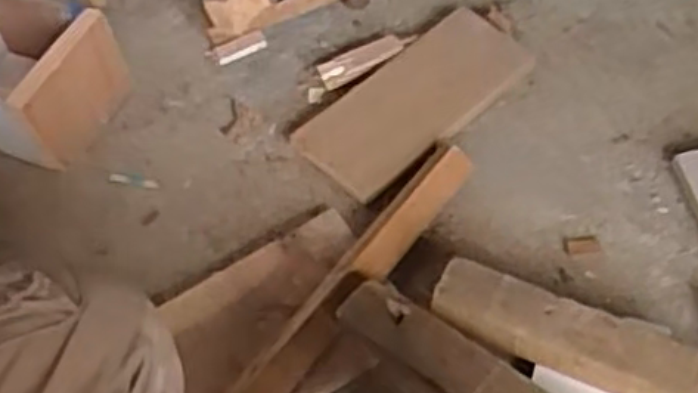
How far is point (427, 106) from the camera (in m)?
0.91
